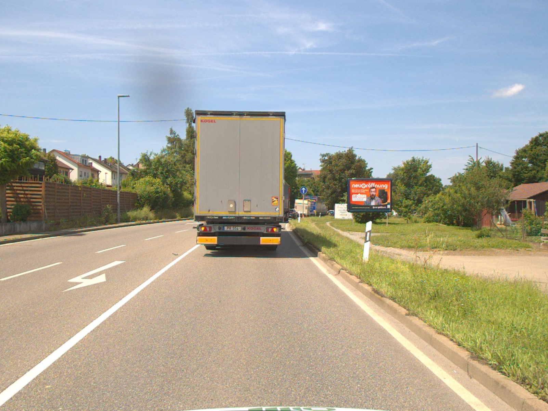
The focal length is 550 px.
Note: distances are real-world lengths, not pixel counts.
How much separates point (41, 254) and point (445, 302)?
39.3 feet

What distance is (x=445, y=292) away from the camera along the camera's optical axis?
7.68 m

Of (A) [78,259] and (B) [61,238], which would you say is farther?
(B) [61,238]

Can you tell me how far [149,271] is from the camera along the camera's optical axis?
12063 mm

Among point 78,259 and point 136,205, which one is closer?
point 78,259

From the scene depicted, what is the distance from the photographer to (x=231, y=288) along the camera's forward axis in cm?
980

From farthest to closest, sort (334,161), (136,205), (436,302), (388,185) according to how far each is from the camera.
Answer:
(334,161)
(388,185)
(136,205)
(436,302)

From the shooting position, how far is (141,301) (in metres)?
8.45

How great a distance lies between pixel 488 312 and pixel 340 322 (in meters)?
1.76

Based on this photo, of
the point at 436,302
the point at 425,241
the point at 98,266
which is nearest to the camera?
the point at 436,302

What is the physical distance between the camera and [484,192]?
4373 cm

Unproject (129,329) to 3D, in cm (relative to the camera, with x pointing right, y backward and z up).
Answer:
(-172, -657, -141)

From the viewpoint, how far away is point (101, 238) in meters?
22.2

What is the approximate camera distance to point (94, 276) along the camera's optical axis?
1113cm

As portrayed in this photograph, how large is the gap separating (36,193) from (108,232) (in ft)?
12.0

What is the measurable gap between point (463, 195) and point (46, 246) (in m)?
34.7

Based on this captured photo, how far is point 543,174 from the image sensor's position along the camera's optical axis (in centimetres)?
7763

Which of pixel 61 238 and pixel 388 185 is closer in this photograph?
pixel 61 238

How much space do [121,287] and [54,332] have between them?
345 cm

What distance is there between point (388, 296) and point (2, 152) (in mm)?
18648

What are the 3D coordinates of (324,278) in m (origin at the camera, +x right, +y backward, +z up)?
(1.04, -11.50, -1.45)

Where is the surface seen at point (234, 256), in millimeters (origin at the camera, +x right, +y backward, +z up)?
(-1122, -15775, -1382)

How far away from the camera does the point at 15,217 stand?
76.1 ft
